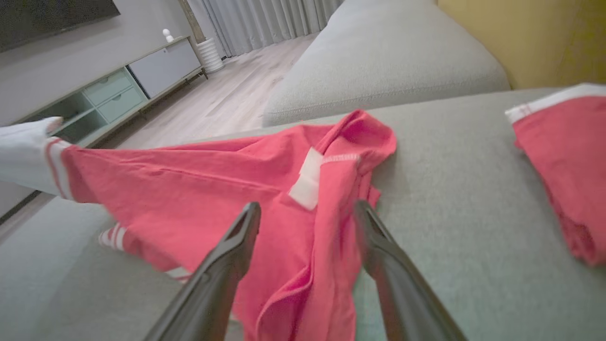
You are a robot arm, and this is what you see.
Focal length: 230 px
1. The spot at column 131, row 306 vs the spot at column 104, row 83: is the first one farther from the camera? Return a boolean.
False
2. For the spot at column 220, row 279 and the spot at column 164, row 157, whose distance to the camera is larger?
The spot at column 164, row 157.
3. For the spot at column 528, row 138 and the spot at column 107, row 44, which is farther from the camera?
The spot at column 107, row 44.
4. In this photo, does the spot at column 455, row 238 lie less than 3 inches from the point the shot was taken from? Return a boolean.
False
